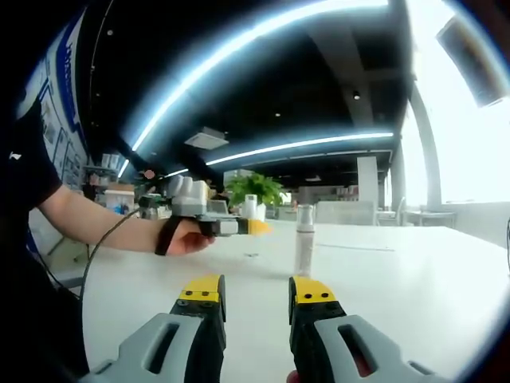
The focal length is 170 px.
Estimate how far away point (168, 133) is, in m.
3.621
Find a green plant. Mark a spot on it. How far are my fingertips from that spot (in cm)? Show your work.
Where the fingertips would meet: pixel (276, 266), depth ≈ 12.8 cm
Green plant: pixel (259, 185), depth ≈ 96.6 cm
Ahead = object depth - fingertip depth = 96.6 - 12.8 = 83.8 cm
Right of the fingertips ≈ -2.7 cm
Down from the fingertips ≈ -12.2 cm
Distance = √(ahead² + right² + down²) = √(83.8² + (-2.7)² + (-12.2)²) = 84.7 cm
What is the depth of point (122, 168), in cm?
431.1
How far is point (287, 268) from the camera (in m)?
0.305
